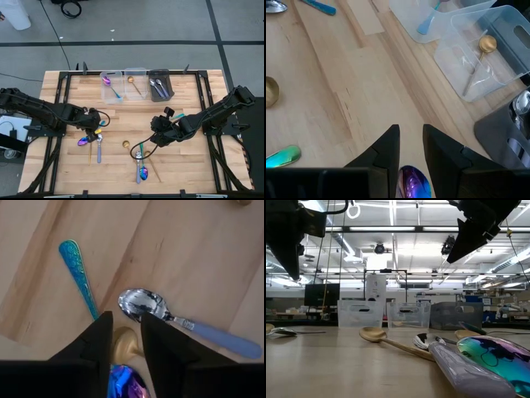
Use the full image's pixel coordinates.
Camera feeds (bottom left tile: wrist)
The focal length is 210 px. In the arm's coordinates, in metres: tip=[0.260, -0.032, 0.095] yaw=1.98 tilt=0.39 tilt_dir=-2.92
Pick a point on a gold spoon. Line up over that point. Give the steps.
Gold spoon: pixel (124, 343)
Where the gripper would land: (113, 308)
Gap right in the picture ≈ 0.011 m
Gap up in the picture ≈ -0.035 m
Picture right, in the arm's axes = (cos(yaw), sin(yaw)) = (cos(1.98), sin(1.98)) = (-0.398, 0.917)
Picture up, in the arm's axes = (-sin(yaw), cos(yaw)) = (-0.917, -0.398)
Move = gap right × picture right + gap up × picture up = 0.011 × (-0.398, 0.917) + (-0.035) × (-0.917, -0.398) = (0.028, 0.024) m
New position = tip + move = (0.260, -0.032) + (0.028, 0.024) = (0.288, -0.008) m
Length of the move = √(0.028² + 0.024²) = 0.037 m
Lined up before the move (within 0.02 m)? 0.037 ≥ 0.02, so no
